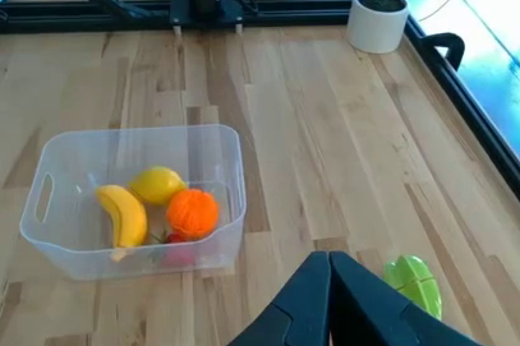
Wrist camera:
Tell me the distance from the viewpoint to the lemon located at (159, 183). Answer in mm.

448 millimetres.

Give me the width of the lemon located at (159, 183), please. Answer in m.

I'd estimate 0.044 metres.

